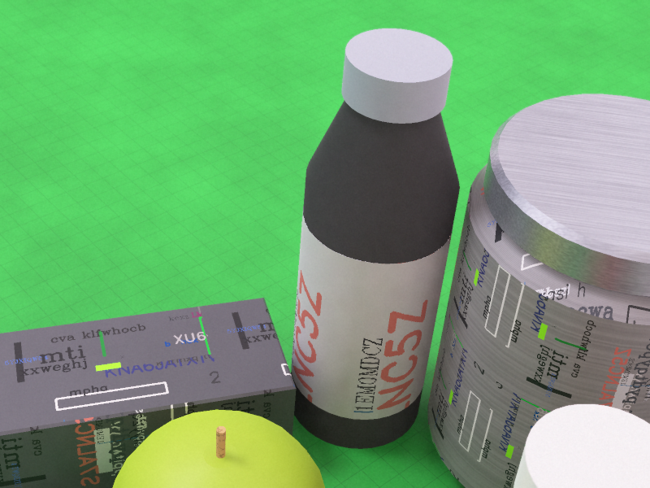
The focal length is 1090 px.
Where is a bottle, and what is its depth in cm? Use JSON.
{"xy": [374, 242], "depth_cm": 31.5}
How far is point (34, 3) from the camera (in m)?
0.601
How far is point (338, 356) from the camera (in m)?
0.347
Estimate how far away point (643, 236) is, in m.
0.284
